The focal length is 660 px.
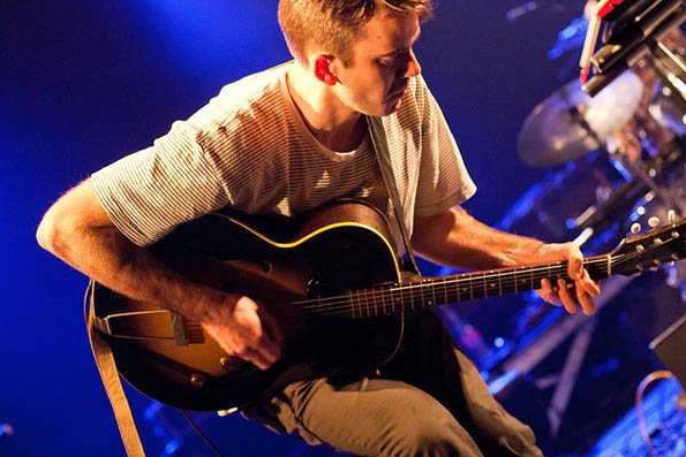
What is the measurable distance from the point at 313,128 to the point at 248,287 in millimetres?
656

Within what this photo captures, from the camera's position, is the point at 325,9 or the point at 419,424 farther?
the point at 325,9

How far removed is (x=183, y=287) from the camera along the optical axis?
2449 mm

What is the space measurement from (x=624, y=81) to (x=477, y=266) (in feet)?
11.2

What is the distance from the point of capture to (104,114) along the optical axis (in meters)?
5.28

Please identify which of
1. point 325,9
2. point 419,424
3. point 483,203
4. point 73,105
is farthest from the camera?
point 483,203

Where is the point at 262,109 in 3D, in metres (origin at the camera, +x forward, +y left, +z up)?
(2.44, 0.30, 0.44)

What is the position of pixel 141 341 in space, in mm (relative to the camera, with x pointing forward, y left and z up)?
(2573, 765, -428)

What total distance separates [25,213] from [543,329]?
14.1 ft

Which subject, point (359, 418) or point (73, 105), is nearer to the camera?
point (359, 418)

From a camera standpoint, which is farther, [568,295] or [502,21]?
[502,21]

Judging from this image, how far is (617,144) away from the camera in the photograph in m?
5.37

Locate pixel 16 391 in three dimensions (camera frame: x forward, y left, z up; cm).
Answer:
(512, 243, -122)

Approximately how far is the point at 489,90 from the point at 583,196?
156cm

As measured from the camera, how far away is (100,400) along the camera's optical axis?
5386mm

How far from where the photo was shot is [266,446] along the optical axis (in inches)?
226

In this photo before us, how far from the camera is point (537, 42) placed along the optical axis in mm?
6841

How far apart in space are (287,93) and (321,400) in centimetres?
115

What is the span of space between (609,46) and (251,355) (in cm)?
181

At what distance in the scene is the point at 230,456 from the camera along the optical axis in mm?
5675

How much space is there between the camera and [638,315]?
541 cm

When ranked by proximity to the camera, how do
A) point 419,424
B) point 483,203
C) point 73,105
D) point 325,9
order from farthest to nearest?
point 483,203 → point 73,105 → point 325,9 → point 419,424

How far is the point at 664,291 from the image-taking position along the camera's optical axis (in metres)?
5.28
